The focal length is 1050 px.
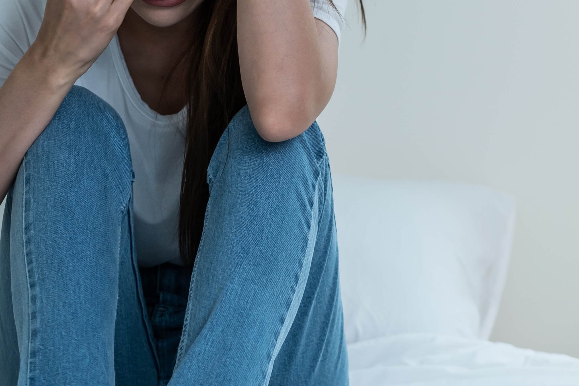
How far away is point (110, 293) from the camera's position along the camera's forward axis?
1.05 metres

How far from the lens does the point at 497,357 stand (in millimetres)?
1540

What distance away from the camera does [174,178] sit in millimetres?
1299

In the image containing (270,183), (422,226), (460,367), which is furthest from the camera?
(422,226)

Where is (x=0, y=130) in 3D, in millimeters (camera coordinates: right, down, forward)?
(-290, -64, 1098)

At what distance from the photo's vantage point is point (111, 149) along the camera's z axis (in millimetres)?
1094

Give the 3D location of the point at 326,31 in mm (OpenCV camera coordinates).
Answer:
(44, -191, 1237)

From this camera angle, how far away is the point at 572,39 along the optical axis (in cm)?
197

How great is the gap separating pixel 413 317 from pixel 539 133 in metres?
0.53

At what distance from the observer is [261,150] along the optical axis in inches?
42.0

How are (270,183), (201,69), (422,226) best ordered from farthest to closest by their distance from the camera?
(422,226) > (201,69) > (270,183)

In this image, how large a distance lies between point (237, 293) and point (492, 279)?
989mm

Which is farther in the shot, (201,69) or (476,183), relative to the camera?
(476,183)

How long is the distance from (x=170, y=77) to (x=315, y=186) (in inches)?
12.7

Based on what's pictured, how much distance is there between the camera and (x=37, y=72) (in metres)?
1.10

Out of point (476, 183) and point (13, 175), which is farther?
point (476, 183)

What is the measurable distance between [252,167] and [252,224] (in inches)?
2.5

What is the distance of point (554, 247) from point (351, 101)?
49 cm

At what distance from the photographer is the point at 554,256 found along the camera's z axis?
2021mm

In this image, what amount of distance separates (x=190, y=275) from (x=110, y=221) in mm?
242

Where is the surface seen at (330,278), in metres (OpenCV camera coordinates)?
(0.04, 0.09, 1.14)

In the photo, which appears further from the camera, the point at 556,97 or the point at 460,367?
the point at 556,97

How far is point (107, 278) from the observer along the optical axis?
1047mm
